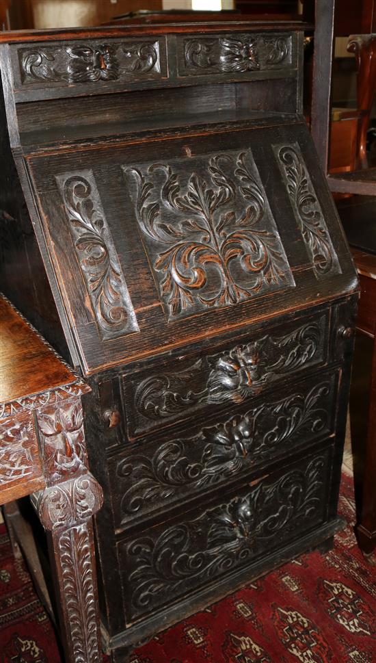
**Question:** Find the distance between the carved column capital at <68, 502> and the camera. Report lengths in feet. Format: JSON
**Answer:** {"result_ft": 6.1}

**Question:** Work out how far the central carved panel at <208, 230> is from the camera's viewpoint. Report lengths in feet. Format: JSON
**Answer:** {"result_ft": 6.6}

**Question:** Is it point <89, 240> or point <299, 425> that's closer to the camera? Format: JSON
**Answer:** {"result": "point <89, 240>"}

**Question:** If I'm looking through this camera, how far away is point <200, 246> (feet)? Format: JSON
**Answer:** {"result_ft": 6.5}

